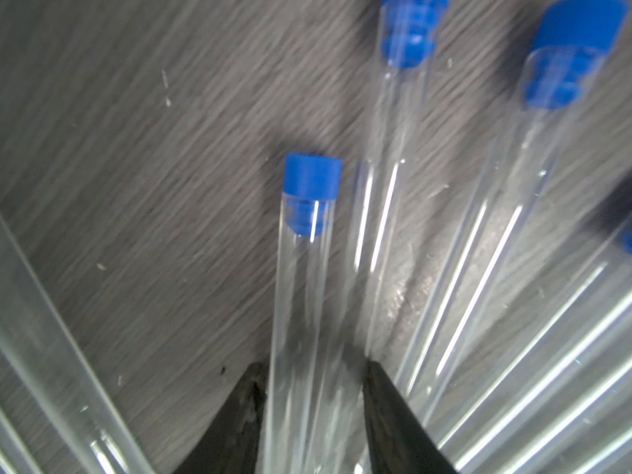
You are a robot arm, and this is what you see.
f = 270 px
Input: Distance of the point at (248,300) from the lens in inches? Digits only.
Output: 3.5
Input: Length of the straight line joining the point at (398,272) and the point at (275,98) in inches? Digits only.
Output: 2.5
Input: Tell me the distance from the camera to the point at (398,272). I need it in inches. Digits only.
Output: 3.5
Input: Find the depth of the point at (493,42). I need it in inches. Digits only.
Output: 2.8
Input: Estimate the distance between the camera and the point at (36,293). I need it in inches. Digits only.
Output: 3.4
